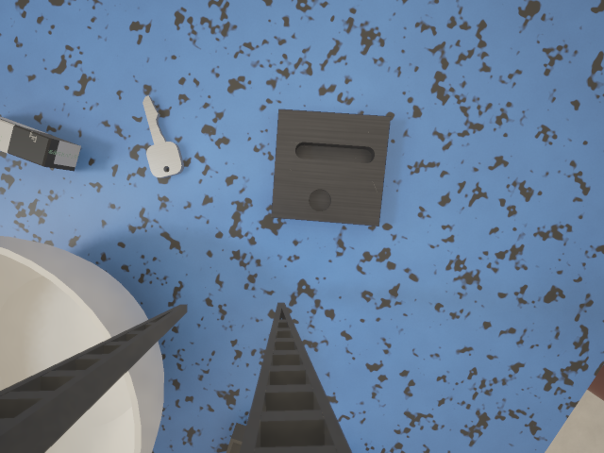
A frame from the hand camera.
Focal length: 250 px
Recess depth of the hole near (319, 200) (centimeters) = 0.4
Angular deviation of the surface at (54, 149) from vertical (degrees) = 1
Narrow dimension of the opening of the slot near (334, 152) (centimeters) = 1.0
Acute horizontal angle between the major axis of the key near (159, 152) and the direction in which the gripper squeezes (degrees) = 77
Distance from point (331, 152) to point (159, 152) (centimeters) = 10.8
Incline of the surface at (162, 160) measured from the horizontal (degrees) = 1
